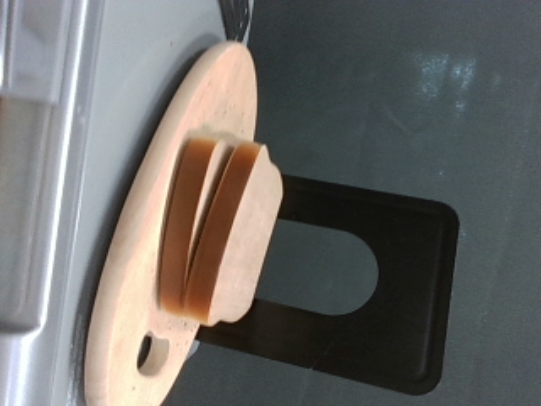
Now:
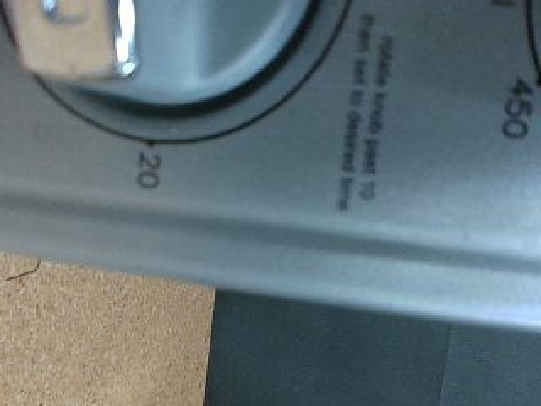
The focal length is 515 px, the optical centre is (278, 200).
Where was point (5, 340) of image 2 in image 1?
out of view
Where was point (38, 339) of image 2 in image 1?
out of view
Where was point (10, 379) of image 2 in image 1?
out of view
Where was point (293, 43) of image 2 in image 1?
out of view
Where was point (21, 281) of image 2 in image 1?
out of view
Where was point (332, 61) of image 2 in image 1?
out of view
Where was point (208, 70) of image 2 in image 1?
out of view
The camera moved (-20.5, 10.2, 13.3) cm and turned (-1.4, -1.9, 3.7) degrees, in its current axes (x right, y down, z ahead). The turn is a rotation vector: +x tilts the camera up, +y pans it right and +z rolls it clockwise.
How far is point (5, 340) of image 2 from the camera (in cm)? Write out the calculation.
Match in image 1: out of view, so can't triangulate
Depth by eye ≈ 20.7 cm
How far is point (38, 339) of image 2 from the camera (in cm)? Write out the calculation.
Match in image 1: out of view, so can't triangulate
Depth by eye ≈ 22.7 cm
